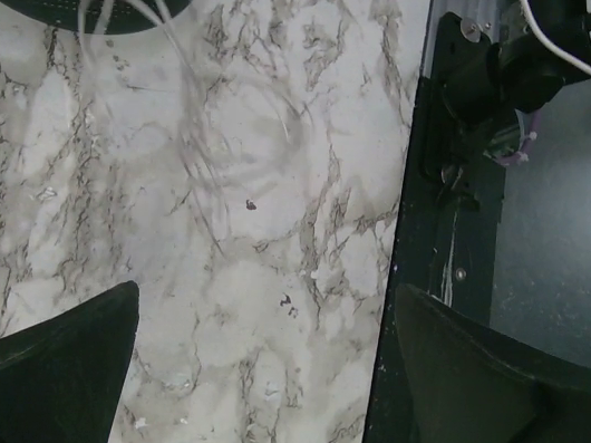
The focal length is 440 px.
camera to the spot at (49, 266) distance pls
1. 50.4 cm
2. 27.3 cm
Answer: 2.
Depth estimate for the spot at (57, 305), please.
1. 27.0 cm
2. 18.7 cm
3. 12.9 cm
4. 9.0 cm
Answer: 1.
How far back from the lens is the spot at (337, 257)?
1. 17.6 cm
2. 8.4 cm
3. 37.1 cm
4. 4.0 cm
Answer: 3.
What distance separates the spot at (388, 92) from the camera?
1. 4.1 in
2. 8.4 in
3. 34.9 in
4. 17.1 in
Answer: 4.
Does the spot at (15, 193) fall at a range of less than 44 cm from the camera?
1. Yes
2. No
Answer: 1.
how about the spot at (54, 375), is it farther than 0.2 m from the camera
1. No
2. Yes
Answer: 1.
